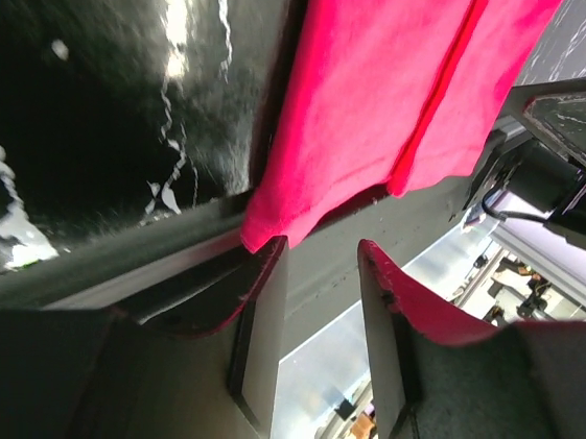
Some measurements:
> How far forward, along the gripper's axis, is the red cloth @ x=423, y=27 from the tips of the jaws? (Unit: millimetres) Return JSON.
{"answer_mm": 64}
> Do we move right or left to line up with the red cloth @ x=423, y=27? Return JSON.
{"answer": "right"}
